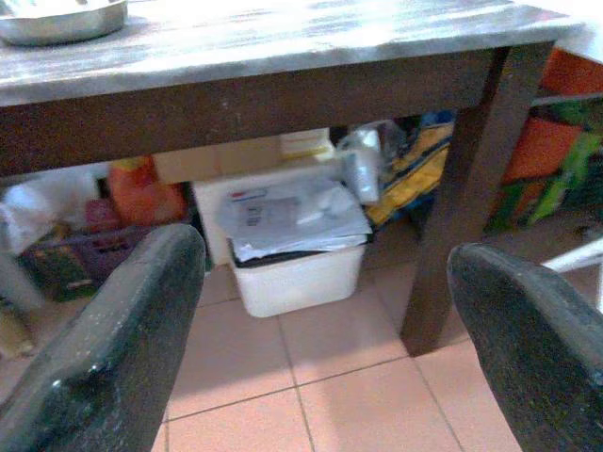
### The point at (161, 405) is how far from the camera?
0.075 m or so.

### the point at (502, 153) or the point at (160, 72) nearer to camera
The point at (160, 72), by the look of it.

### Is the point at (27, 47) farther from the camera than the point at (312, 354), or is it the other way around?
The point at (312, 354) is farther.

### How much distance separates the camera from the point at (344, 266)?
0.880 m from the camera.

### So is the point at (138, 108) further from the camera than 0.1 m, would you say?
yes

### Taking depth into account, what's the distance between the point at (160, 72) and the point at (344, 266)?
Just about 0.640 m.

